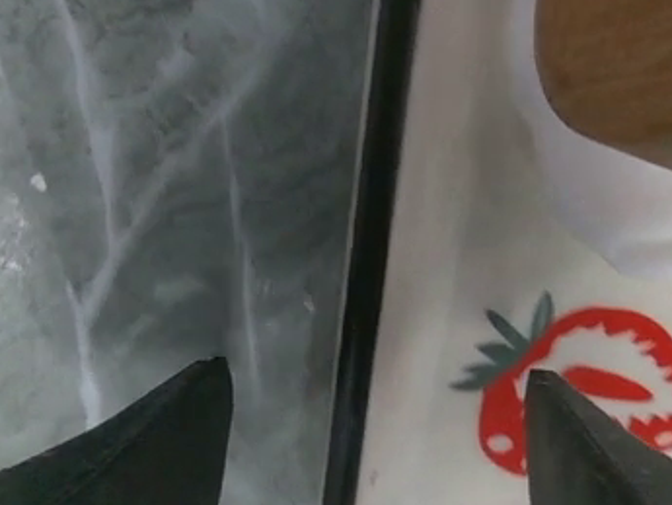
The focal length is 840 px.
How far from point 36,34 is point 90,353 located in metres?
0.057

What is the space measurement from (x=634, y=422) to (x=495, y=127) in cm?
8.1

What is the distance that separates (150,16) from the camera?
0.127m

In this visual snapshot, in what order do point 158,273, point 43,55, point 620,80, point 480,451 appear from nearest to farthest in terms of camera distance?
point 620,80 → point 43,55 → point 158,273 → point 480,451

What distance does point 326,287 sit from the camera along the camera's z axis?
0.156 m

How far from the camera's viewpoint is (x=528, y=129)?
0.477 feet

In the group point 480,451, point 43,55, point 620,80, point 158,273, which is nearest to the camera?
point 620,80

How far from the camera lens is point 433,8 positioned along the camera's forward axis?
133 mm

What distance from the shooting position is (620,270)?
16.0 centimetres

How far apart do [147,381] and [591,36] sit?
0.104 meters

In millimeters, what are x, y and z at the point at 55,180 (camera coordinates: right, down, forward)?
(-44, -11, 137)

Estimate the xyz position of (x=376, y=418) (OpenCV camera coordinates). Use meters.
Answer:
(0.009, 0.034, 0.173)

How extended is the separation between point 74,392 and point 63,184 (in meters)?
0.042

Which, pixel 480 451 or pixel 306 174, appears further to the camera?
pixel 480 451

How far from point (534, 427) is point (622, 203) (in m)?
0.047

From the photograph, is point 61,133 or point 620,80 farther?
point 61,133

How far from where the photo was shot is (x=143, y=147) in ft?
0.448

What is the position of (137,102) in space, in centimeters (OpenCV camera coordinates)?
(-3.0, -2.3, 13.3)

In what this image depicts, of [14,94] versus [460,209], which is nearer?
[14,94]

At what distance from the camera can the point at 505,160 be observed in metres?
0.148

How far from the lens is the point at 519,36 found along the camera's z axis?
0.449 ft

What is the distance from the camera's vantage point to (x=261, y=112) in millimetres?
137

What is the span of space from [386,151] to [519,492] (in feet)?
0.288
